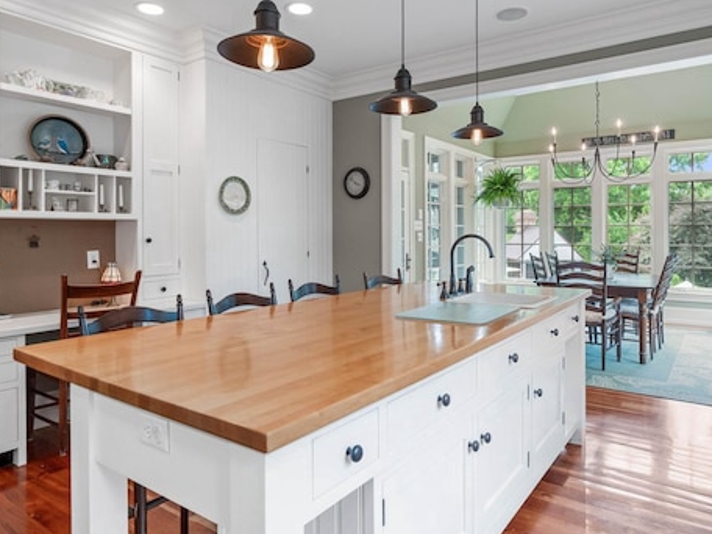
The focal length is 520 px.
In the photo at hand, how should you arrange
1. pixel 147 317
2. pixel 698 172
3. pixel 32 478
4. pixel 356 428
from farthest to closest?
pixel 698 172
pixel 32 478
pixel 147 317
pixel 356 428

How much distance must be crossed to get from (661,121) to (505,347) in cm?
623

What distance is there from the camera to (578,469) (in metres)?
2.71

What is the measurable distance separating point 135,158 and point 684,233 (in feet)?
21.7

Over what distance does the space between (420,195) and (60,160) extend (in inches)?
154

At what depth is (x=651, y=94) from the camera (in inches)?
254

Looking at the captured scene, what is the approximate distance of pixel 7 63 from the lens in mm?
3415

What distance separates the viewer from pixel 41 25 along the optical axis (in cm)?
331

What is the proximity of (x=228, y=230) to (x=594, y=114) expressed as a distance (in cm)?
548

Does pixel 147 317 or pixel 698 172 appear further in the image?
pixel 698 172

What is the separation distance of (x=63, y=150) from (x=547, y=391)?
343 centimetres

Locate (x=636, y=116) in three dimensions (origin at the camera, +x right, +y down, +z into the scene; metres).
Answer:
(3.79, -2.04, 6.69)

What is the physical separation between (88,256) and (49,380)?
0.87 meters

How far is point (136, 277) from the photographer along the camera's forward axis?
3358 mm

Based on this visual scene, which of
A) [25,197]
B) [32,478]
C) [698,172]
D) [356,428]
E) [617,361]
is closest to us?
[356,428]

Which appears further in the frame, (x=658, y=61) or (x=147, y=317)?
(x=658, y=61)

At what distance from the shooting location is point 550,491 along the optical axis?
8.16 feet

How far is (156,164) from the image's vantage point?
12.7 feet

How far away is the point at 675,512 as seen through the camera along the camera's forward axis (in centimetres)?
226

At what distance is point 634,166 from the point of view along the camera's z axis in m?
6.89

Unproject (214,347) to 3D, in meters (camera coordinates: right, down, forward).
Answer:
(-0.44, 0.25, 1.69)

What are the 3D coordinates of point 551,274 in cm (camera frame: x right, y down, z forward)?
(260, 9, 670)

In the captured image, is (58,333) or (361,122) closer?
(58,333)
